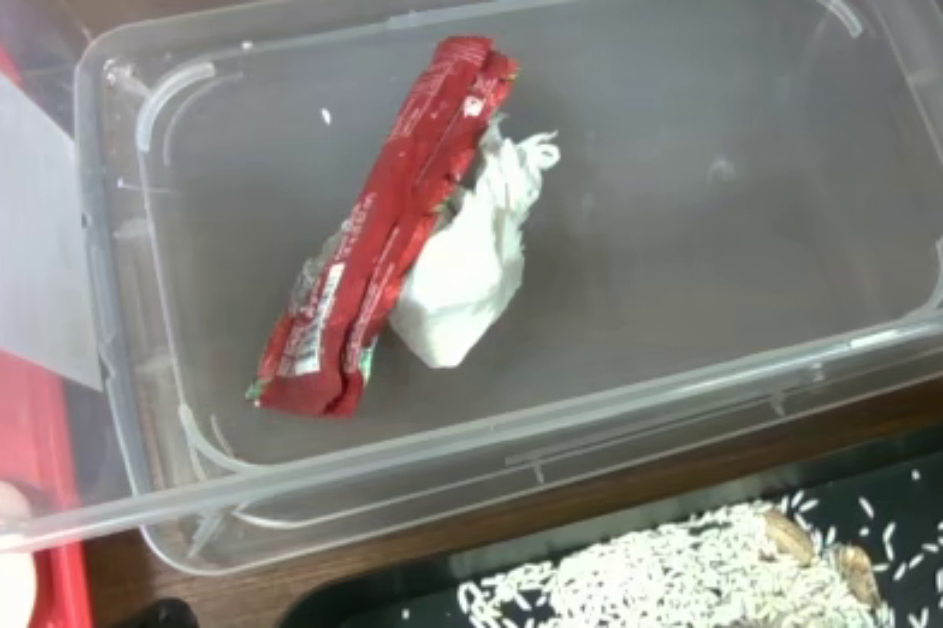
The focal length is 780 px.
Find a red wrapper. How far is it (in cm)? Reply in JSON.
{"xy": [311, 371], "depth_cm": 20.7}
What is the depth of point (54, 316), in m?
0.196
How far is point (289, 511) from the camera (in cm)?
23.4
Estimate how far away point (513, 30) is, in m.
0.289
